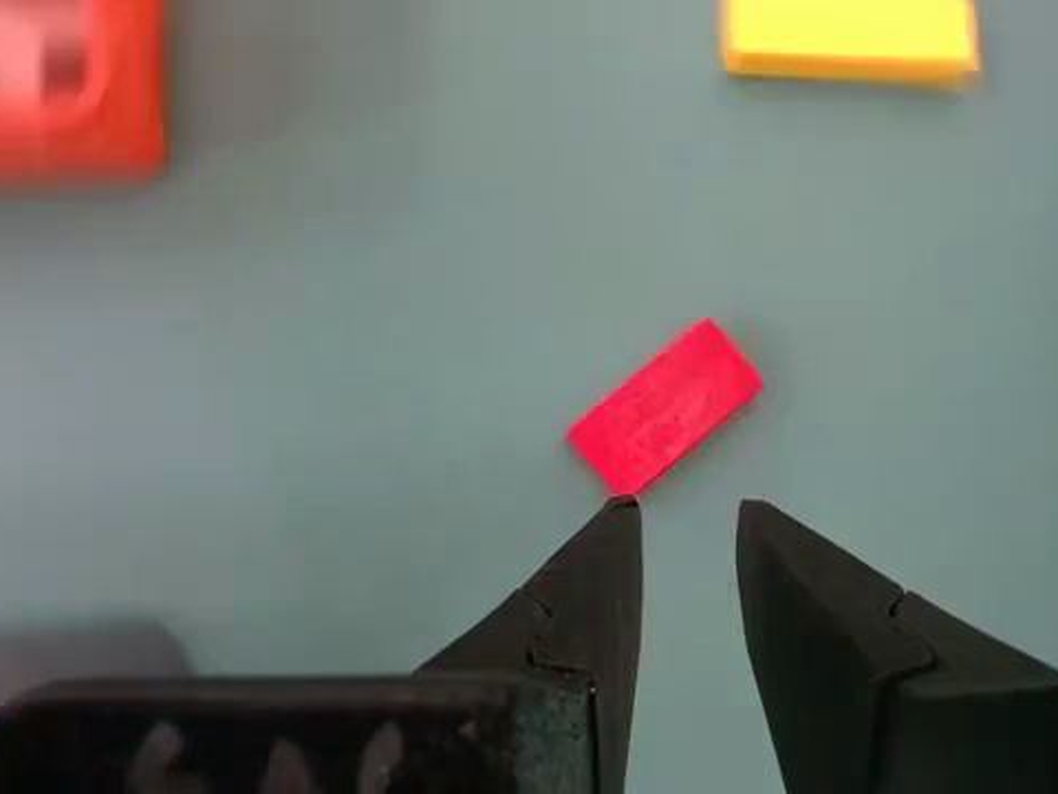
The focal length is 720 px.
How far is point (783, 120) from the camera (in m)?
0.26
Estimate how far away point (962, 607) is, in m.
0.24
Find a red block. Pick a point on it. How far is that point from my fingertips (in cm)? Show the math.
Where the fingertips would meet: pixel (694, 528), depth ≈ 11.0 cm
Red block: pixel (666, 406), depth ≈ 22.9 cm
Ahead = object depth − fingertip depth = 22.9 − 11.0 = 11.9 cm
Right of the fingertips ≈ 0.2 cm
Down from the fingertips ≈ -1.8 cm
Distance = √(ahead² + right² + down²) = √(11.9² + 0.2² + (-1.8)²) = 12.0 cm
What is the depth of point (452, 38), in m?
0.25
